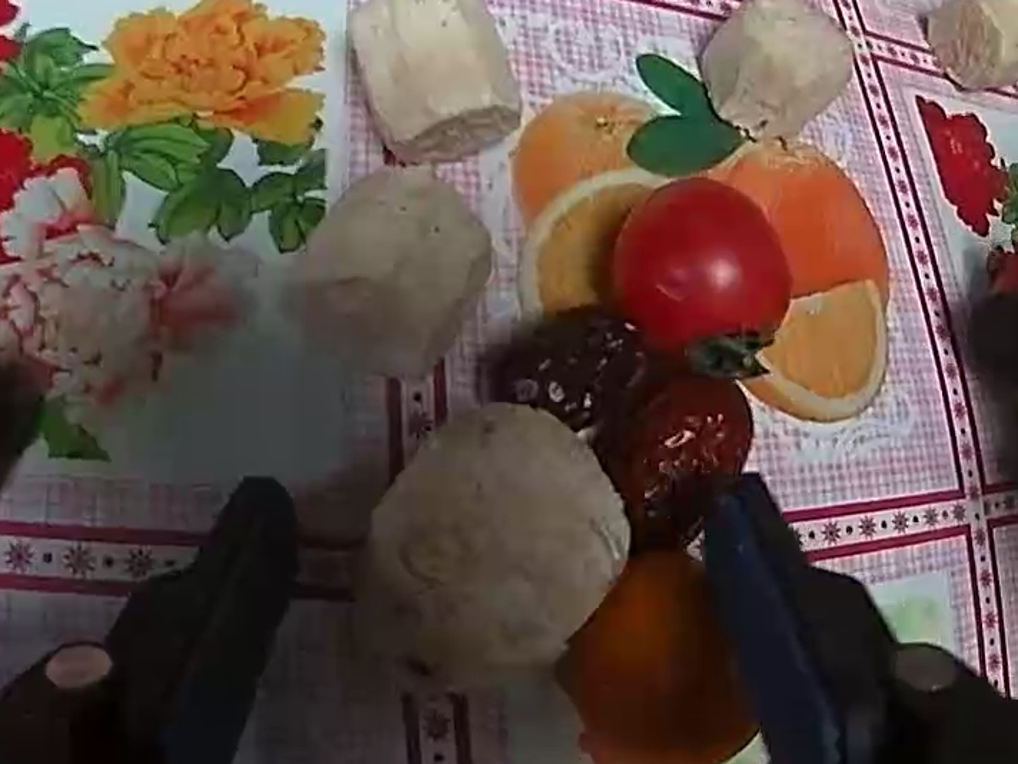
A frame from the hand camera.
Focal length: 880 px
Operator: Please work out how wide the red tomato seen at (702, 278) is.
Robot: ~3.0 centimeters.
Operator: How far off is the red tomato seen at (702, 278) from whoever took this picture?
Robot: ~13.5 centimeters.
